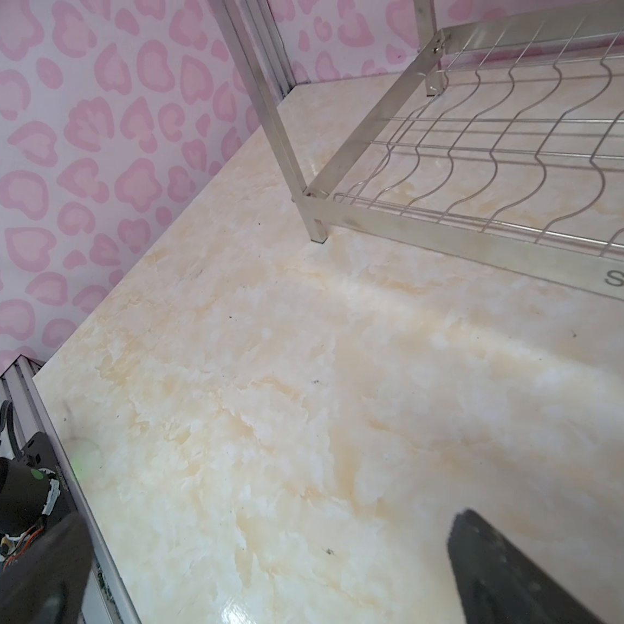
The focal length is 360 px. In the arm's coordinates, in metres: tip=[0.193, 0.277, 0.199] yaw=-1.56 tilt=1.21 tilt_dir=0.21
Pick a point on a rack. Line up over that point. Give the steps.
Rack: pixel (585, 161)
Going straight down, the gripper lands at: (406, 602)
Error right in the picture ≈ 0.236 m
Error up in the picture ≈ 0.300 m
Picture right, in the arm's axes = (cos(yaw), sin(yaw)) = (cos(-1.56), sin(-1.56)) = (0.011, -1.000)
Picture up, in the arm's axes = (-sin(yaw), cos(yaw)) = (1.000, 0.011)
Move = error right · picture right + error up · picture up = 0.236 · (0.011, -1.000) + 0.300 · (1.000, 0.011) = (0.303, -0.233) m
Goal = tip + move = (0.193, 0.277) + (0.303, -0.233) = (0.496, 0.044) m
Length of the move = √(0.303² + (-0.233)²) = 0.382 m
Already lined up (within 0.02 m)? 0.382 ≥ 0.02, so no
